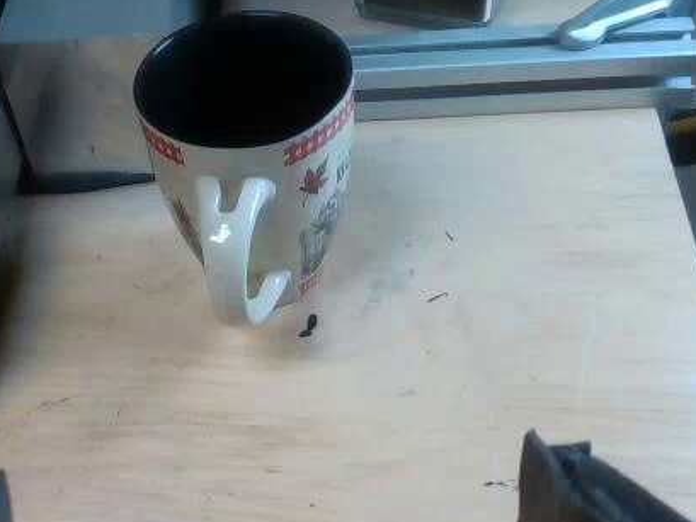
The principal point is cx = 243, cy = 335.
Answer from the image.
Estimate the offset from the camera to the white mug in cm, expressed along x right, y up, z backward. [0.1, 10.0, -43.1]
